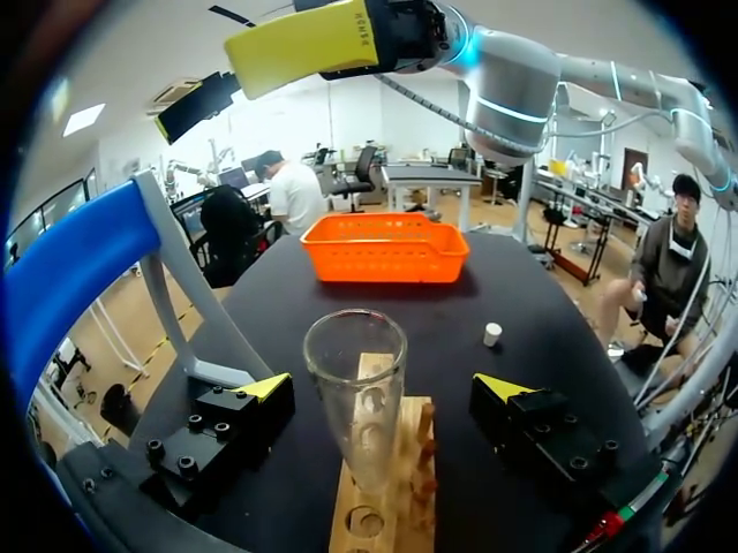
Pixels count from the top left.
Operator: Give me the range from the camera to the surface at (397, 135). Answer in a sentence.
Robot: The distance between the camera and the surface at (397, 135) comes out to 4.25 meters.
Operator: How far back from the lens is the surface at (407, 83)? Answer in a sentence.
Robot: The estimated depth of the surface at (407, 83) from the camera is 3.62 meters.
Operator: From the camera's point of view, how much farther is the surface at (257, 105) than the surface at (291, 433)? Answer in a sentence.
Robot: Seen from the camera, the surface at (257, 105) lies further off than the surface at (291, 433) by about 3.67 meters.
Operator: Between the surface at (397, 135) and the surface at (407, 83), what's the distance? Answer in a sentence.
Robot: As the crow flies, the surface at (397, 135) to the surface at (407, 83) is 1.22 meters.
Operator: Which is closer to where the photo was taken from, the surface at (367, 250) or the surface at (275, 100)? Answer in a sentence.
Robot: Depth-wise, of the surface at (367, 250) and the surface at (275, 100), the nearer is the surface at (367, 250).
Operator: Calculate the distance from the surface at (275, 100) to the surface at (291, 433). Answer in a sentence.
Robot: The vector from the surface at (275, 100) to the surface at (291, 433) has a length of 6.07 meters.
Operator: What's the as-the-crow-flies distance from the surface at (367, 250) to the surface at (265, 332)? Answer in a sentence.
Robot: The distance from the surface at (367, 250) to the surface at (265, 332) is 0.21 meters.
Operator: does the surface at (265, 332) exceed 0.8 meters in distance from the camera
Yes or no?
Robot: no
